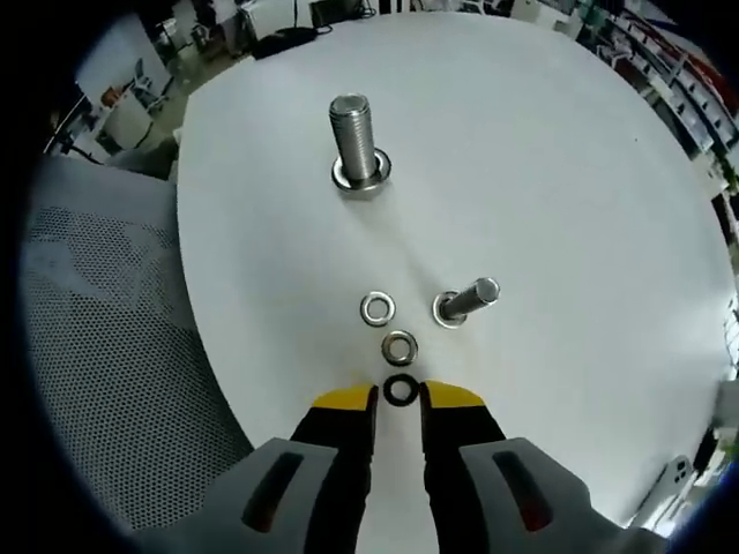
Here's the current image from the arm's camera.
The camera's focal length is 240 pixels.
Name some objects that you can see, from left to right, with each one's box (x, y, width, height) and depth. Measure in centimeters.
- silver metal bolt: [329, 93, 49, 88]; 9.0 cm
- silver metal washer: [360, 291, 36, 36]; 13.7 cm
- silver metal washer: [381, 330, 37, 37]; 13.1 cm
- silver metal washer: [432, 291, 36, 38]; 13.5 cm
- silver metal bolt: [432, 278, 68, 51]; 11.6 cm

